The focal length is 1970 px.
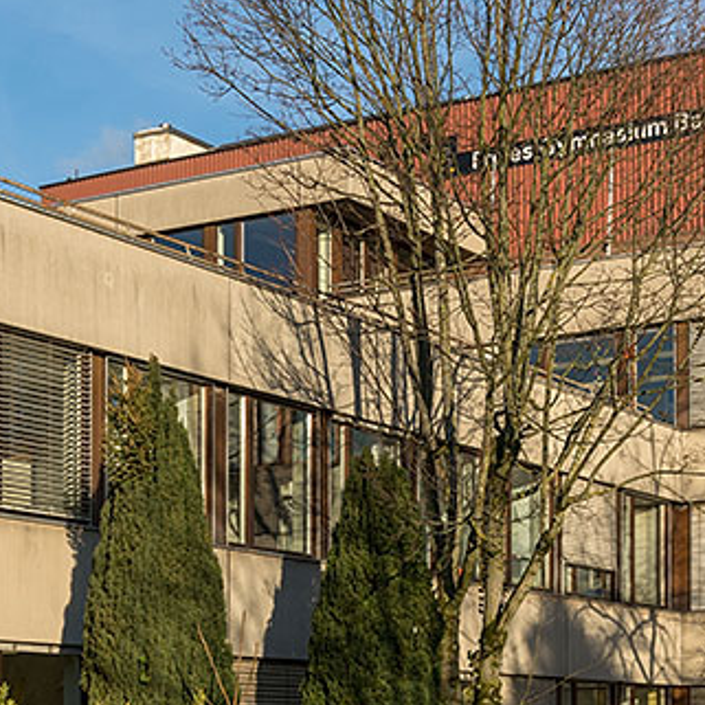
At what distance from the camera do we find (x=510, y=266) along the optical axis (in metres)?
22.3

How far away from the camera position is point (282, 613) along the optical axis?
26.2 m

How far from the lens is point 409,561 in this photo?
72.0ft

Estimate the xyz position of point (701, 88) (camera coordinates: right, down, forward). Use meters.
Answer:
(4.08, -3.08, 23.24)

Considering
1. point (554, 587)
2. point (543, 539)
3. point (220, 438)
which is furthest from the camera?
point (554, 587)

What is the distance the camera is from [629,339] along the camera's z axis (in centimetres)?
2240

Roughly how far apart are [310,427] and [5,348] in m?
6.40

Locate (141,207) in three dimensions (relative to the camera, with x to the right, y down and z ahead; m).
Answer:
(-3.89, -2.68, 36.32)

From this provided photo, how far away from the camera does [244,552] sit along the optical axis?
2552cm

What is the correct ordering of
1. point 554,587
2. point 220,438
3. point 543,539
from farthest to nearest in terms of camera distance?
point 554,587 → point 220,438 → point 543,539

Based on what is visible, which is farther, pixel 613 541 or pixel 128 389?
pixel 613 541

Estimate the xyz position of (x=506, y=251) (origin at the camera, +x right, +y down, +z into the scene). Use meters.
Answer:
(1.66, -1.09, 21.39)

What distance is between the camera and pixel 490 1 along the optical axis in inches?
847

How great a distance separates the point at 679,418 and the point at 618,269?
12.3 feet

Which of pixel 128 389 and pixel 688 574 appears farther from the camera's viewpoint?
pixel 688 574

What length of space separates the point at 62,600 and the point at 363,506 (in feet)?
11.9

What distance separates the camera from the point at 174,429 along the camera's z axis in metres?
21.3

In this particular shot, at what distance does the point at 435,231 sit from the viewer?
836 inches

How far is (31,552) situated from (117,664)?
2039 millimetres

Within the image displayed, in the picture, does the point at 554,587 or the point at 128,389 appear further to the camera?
the point at 554,587

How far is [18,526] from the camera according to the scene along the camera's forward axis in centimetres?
2181

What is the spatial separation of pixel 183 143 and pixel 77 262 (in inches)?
1128

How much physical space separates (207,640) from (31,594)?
2203mm
